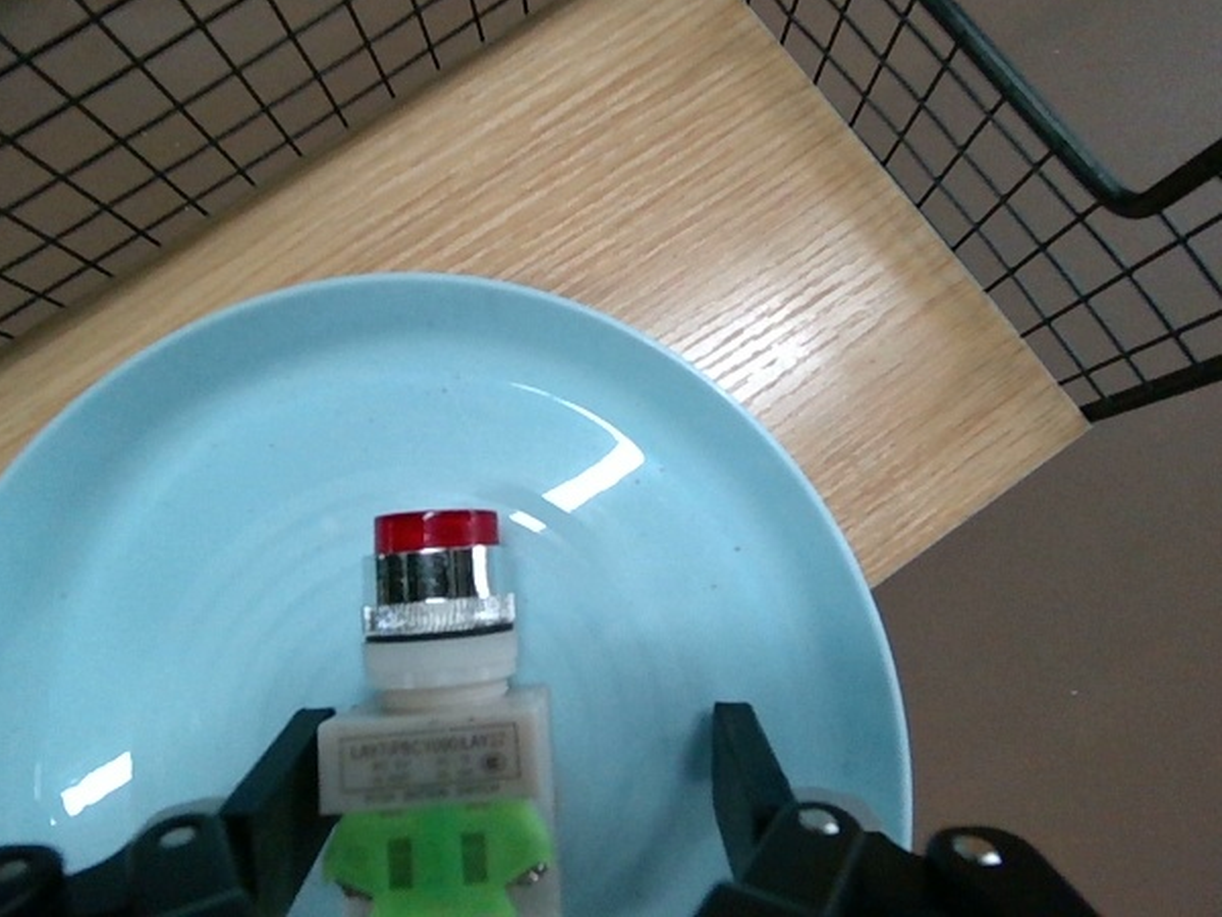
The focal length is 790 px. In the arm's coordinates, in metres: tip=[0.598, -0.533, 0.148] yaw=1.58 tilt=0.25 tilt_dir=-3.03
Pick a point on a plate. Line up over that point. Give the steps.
Plate: at (145, 530)
Going straight down, the gripper lands at: (527, 735)
Offset right in the picture ~ -0.078 m
Offset up in the picture ~ 0.043 m
Picture right, in the arm's axes = (cos(yaw), sin(yaw)) = (cos(1.58), sin(1.58)) = (-0.009, 1.000)
Picture up, in the arm's axes = (-sin(yaw), cos(yaw)) = (-1.000, -0.009)
Move = offset right * picture right + offset up * picture up = -0.078 * (-0.009, 1.000) + 0.043 * (-1.000, -0.009) = (-0.042, -0.078) m
New position = tip + move = (0.598, -0.533) + (-0.042, -0.078) = (0.556, -0.611) m
Distance to move = sqrt((-0.042)**2 + (-0.078)**2) = 0.089 m
Lined up to begin with (within 0.02 m)? 0.089 >= 0.02, so no
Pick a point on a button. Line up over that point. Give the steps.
Button: at (438, 634)
Going straight down, the gripper lands at: (527, 735)
Offset right in the picture ~ -0.013 m
Offset up in the picture ~ 0.022 m
Picture right, in the arm's axes = (cos(yaw), sin(yaw)) = (cos(1.58), sin(1.58)) = (-0.009, 1.000)
Picture up, in the arm's axes = (-sin(yaw), cos(yaw)) = (-1.000, -0.009)
Move = offset right * picture right + offset up * picture up = -0.013 * (-0.009, 1.000) + 0.022 * (-1.000, -0.009) = (-0.022, -0.013) m
New position = tip + move = (0.598, -0.533) + (-0.022, -0.013) = (0.576, -0.546) m
Distance to move = sqrt((-0.022)**2 + (-0.013)**2) = 0.026 m
Lined up to begin with (within 0.02 m)? 0.026 >= 0.02, so no
